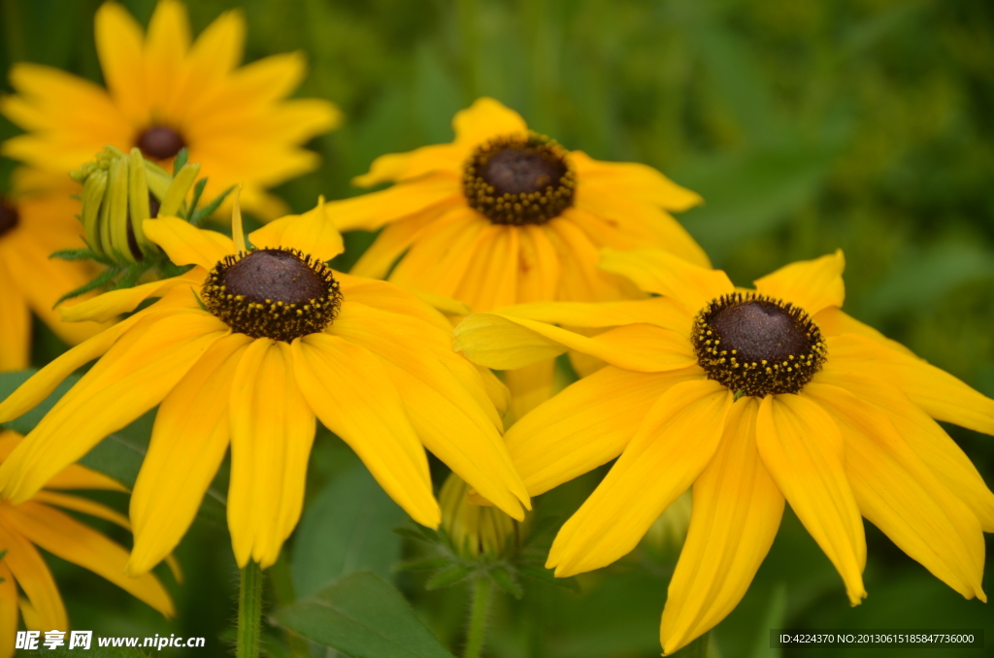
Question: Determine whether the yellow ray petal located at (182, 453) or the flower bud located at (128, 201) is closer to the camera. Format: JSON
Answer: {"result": "yellow ray petal"}

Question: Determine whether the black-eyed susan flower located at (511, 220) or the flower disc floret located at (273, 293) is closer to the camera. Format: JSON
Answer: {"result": "flower disc floret"}

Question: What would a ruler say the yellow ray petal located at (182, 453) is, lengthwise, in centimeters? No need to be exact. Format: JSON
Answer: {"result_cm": 3}

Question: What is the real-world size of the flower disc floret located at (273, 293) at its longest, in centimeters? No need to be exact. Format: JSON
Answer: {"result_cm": 2}

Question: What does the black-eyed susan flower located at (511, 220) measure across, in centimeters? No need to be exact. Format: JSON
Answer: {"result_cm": 6}

